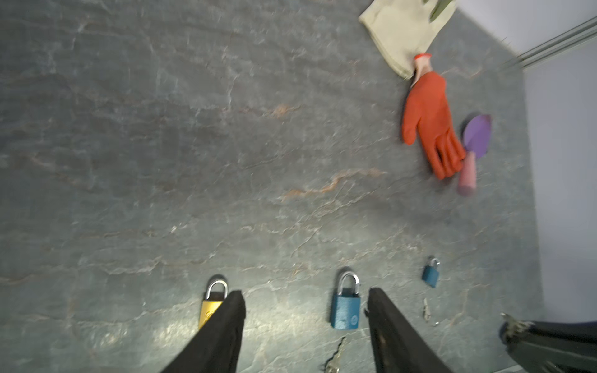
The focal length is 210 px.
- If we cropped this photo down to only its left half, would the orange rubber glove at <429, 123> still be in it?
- no
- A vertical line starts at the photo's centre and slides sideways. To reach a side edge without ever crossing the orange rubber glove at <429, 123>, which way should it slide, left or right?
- left
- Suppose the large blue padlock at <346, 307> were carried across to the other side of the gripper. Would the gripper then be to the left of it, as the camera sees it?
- no
